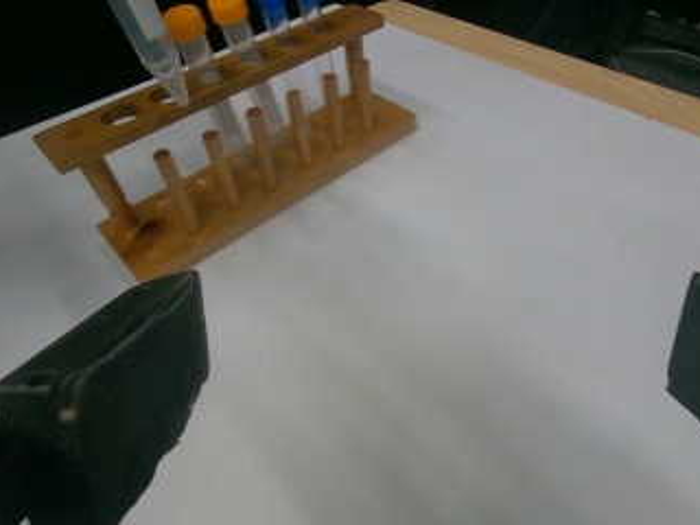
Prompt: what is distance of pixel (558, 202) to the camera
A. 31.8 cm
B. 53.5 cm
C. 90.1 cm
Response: A. 31.8 cm

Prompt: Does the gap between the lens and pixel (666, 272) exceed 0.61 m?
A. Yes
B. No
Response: B. No

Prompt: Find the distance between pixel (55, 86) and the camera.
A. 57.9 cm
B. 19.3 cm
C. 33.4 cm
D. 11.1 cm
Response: A. 57.9 cm

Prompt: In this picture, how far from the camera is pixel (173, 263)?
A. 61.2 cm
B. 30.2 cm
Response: B. 30.2 cm

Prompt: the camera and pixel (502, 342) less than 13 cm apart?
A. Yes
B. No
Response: B. No

